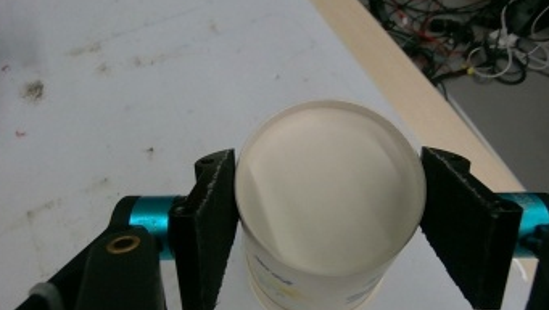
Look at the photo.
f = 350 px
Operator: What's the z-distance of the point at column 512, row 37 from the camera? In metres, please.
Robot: 1.267m.
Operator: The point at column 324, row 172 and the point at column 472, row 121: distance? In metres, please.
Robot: 1.235m.
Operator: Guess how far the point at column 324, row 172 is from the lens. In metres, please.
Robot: 0.098m.
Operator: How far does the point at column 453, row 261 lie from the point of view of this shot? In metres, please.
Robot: 0.082m.
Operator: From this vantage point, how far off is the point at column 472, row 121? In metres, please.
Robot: 1.141m.
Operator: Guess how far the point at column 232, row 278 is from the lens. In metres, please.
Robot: 0.296m.
